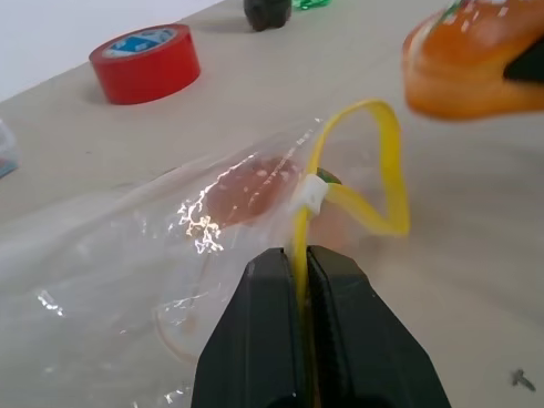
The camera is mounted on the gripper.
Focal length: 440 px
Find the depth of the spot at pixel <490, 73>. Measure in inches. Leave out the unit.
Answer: 6.8
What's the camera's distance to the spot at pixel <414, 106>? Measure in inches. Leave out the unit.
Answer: 7.8
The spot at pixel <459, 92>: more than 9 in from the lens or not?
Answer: no
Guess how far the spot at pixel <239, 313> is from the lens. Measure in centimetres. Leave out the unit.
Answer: 7.1
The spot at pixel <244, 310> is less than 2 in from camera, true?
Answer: no
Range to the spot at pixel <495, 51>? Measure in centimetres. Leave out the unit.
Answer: 16.9
